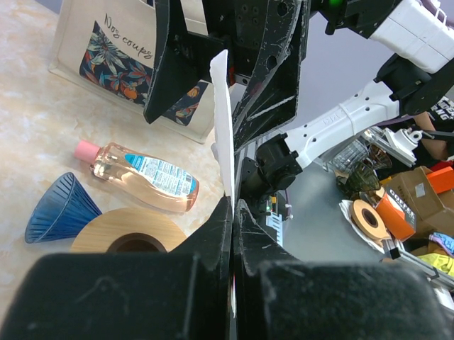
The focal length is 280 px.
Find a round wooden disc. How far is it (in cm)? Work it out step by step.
Position in the image: (125, 229)
Edge pixels: (82, 230), (180, 228)
Size in pixels = √((180 - 82)² + (230 - 228)²) = 98 px
Actual size ≈ 9.6 cm
Depth = focal length · actual size / size in pixels = 280 · 9.6 / 98 = 27.4 cm
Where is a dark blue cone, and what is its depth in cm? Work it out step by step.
Position in the image: (65, 209)
Edge pixels: (27, 242), (85, 190)
Size in pixels = √((85 - 27)² + (242 - 190)²) = 78 px
Actual size ≈ 9.1 cm
Depth = focal length · actual size / size in pixels = 280 · 9.1 / 78 = 32.7 cm
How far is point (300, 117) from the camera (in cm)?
83.4
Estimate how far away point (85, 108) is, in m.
0.53
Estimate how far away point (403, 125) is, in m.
1.35
